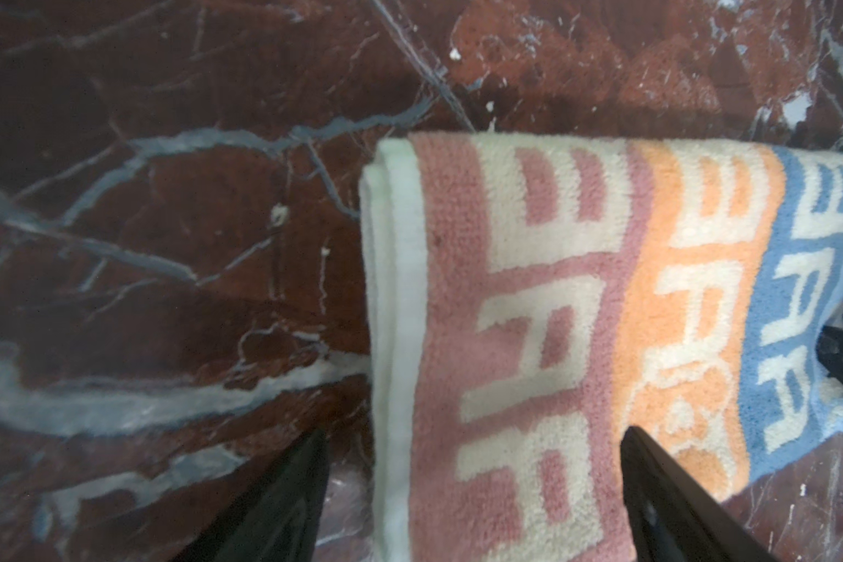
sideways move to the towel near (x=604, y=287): 0.037 m to the right
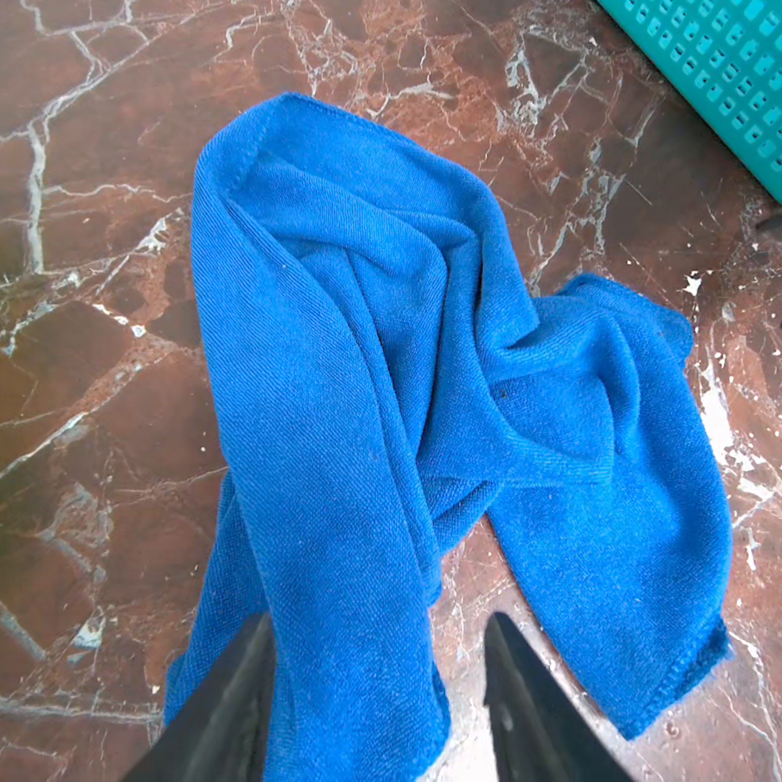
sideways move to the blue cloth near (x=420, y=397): 0.019 m to the right
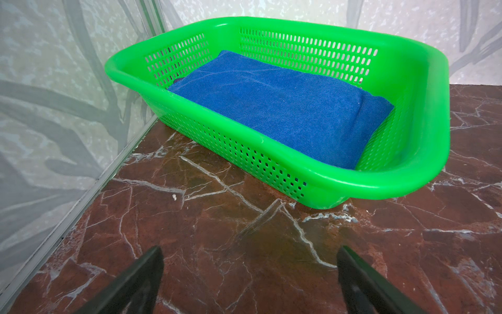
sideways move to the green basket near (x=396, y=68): 0.198 m to the right
